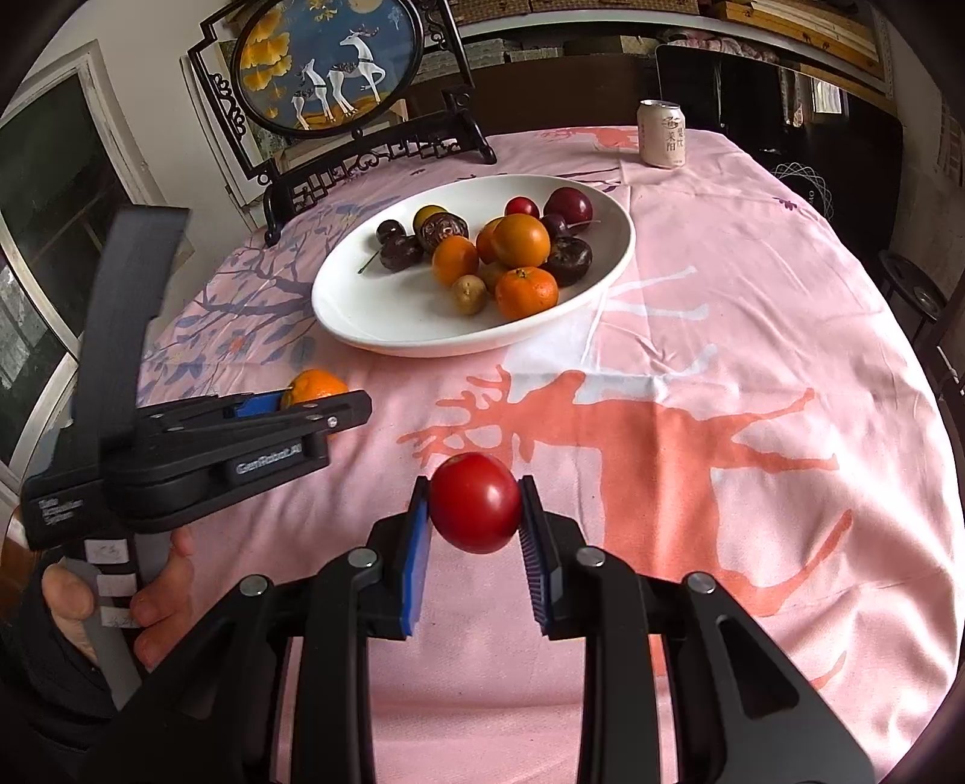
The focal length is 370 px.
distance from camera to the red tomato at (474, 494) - 10.4cm
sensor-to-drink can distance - 32.5cm
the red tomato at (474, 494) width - 2.8cm
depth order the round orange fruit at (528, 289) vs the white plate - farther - The white plate
